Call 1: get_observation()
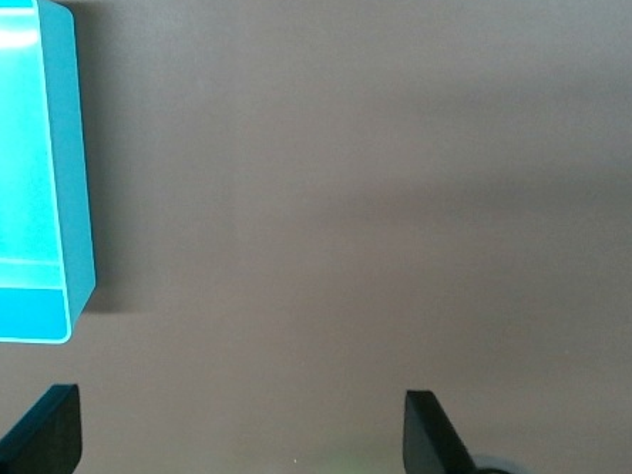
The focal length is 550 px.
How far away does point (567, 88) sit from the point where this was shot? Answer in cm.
56.1 cm
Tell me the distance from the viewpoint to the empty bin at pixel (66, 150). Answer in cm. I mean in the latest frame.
50.7 cm
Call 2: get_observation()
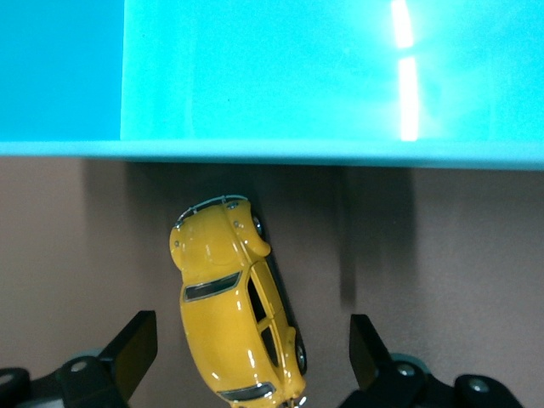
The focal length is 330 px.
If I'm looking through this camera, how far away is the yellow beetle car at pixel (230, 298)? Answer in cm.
14.9 cm
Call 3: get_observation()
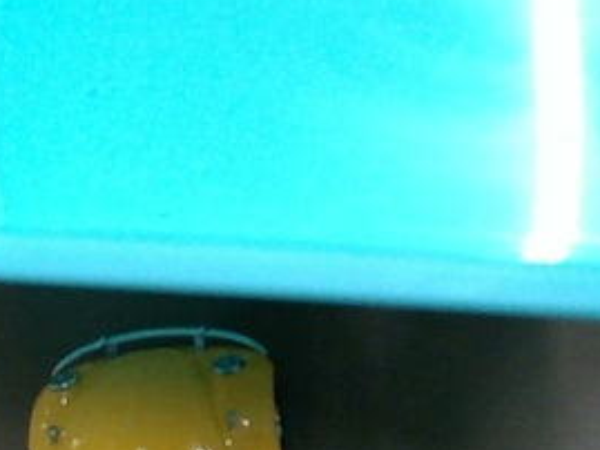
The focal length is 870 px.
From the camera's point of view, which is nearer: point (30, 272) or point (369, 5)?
point (30, 272)
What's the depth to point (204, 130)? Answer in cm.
17.8 cm
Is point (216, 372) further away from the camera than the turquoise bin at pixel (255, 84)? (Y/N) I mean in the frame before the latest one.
N
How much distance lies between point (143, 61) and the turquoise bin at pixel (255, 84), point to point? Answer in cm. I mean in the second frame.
7.0 cm
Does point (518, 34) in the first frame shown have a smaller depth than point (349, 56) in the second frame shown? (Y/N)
N
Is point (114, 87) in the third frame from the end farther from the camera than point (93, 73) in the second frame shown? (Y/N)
Y
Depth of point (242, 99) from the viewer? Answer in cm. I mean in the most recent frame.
17.8 cm
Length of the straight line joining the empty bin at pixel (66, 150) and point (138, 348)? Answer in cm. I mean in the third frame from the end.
25.1 cm
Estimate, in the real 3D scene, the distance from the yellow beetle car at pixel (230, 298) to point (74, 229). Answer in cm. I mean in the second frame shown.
12.3 cm
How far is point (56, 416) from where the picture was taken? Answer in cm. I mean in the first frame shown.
13.3 cm
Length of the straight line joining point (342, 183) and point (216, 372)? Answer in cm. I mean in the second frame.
10.8 cm
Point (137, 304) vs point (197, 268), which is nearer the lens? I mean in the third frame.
point (197, 268)
